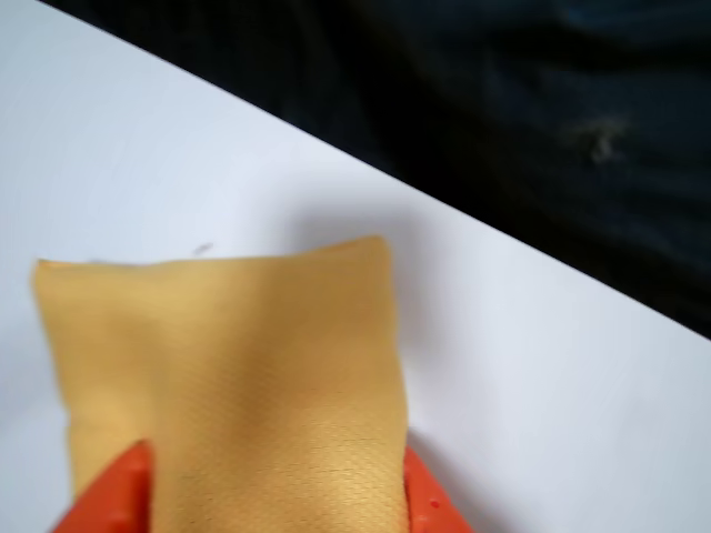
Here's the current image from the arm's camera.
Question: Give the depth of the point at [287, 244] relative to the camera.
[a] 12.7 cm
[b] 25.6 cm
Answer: a

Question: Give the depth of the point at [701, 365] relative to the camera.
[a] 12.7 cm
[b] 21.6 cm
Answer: a

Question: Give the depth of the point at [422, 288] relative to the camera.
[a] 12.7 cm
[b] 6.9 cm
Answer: a

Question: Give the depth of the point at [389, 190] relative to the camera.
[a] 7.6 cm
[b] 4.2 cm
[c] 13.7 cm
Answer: c

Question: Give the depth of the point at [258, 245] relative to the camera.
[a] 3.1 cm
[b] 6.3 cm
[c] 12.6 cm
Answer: c

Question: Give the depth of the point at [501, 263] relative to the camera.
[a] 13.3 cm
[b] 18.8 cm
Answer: a

